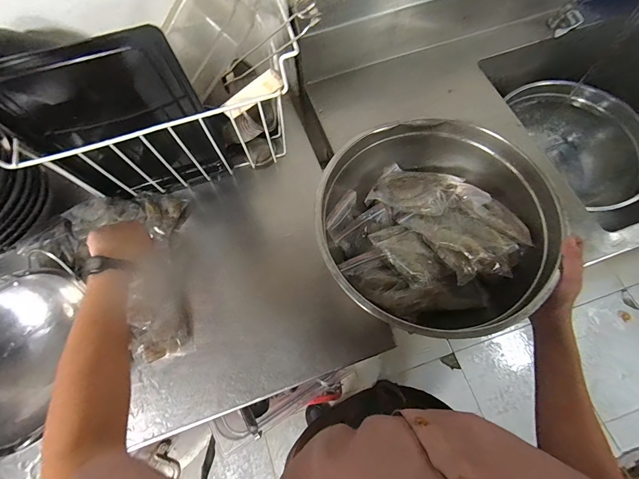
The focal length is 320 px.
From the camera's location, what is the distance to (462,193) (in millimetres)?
504

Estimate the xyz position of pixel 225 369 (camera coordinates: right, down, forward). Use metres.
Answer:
(-0.150, 0.208, 0.515)

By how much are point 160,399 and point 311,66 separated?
677 mm

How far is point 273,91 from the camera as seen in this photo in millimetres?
483

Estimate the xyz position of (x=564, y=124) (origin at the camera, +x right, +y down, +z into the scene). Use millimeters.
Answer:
(646, -304, 853)

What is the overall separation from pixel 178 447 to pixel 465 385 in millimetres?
1077

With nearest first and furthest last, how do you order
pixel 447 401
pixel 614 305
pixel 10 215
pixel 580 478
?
pixel 580 478
pixel 10 215
pixel 447 401
pixel 614 305

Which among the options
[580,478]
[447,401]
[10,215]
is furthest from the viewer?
[447,401]

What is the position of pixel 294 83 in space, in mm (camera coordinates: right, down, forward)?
(-57, -361, 746)

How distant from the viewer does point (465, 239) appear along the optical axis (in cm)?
45.3

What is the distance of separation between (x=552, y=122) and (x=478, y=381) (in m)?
0.98

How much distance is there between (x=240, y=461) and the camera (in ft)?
4.00

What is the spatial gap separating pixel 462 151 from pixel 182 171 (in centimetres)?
55.2

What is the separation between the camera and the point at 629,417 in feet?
4.19

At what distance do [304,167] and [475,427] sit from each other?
24.52 inches

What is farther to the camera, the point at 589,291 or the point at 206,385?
the point at 589,291

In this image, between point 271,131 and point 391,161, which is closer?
point 391,161

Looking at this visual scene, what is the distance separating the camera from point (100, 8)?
0.53 meters

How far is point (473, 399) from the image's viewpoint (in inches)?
50.20

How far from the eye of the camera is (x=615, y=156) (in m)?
0.82

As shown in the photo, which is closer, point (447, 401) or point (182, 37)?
point (182, 37)

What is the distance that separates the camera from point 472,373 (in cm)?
130.9

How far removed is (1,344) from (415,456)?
2.068 ft
